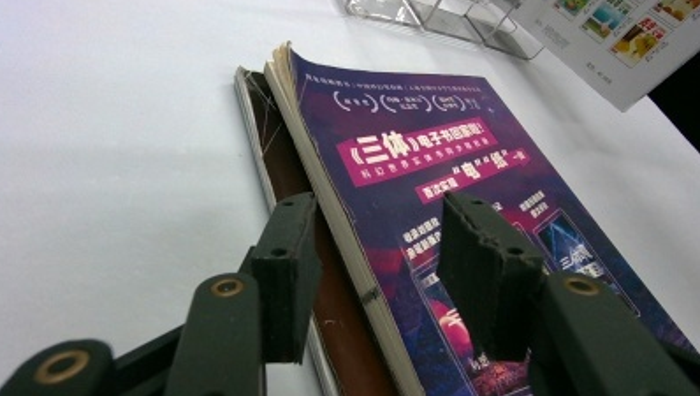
Q: distance between the point at <393, 166> and the point at <324, 50>, in cm?
about 11.6 centimetres
Q: distance between the purple top cover at <433, 176> and the point at <340, 370>, in cm?
about 11.3 centimetres
Q: distance between the point at <234, 192> and the point at <590, 289>, in cm?
about 14.3 centimetres
Q: distance between the point at <625, 282> and the point at <656, 143>, in cm?
about 31.7 centimetres
How far off is the purple top cover at <433, 176> from whoever took this picture, in cm?
about 20.9 centimetres
camera to the point at <324, 50> distance pls
Answer in cm.
about 26.6 centimetres
Check whether the distance from the camera to the point at <625, 282> exceeds 47 centimetres. Yes or no?
no
How far away from the viewer does the point at <590, 289> sit, in cm?
about 6.8 centimetres
